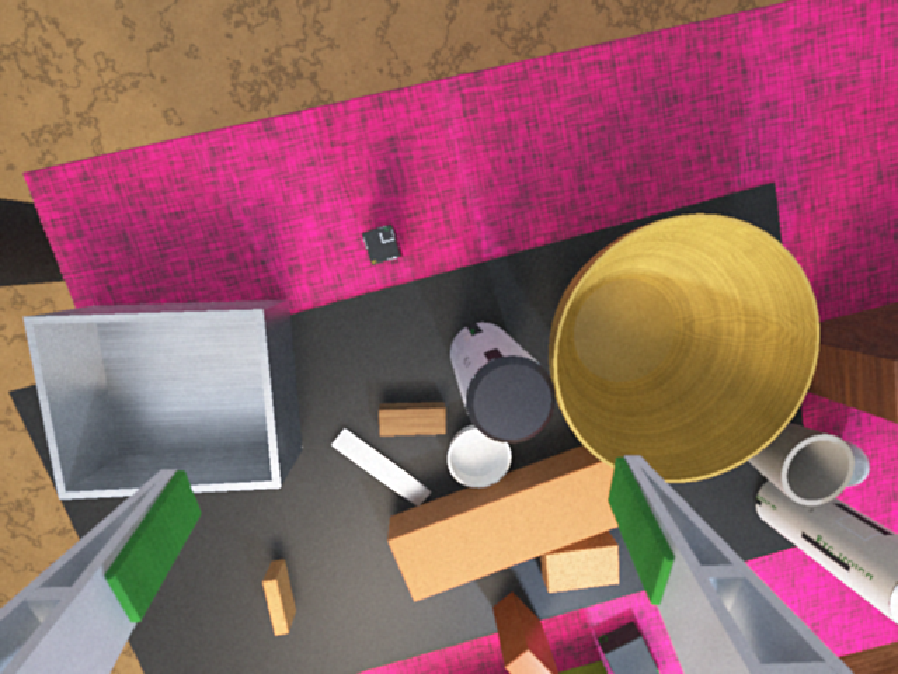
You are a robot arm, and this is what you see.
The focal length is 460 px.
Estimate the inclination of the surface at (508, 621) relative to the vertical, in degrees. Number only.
0
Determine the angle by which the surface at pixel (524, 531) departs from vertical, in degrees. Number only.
90
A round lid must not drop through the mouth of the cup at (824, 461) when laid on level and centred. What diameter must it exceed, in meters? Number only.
0.05
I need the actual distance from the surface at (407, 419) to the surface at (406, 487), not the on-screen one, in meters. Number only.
0.07
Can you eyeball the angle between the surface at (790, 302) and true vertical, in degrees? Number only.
11
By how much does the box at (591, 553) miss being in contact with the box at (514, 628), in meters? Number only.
0.03
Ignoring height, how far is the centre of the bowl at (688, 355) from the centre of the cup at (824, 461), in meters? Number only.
0.17
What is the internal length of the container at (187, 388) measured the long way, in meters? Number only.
0.14
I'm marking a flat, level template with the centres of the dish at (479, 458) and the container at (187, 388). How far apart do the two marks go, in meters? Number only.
0.24
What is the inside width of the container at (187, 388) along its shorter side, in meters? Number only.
0.12
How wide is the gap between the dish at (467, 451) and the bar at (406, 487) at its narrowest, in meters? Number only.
0.03
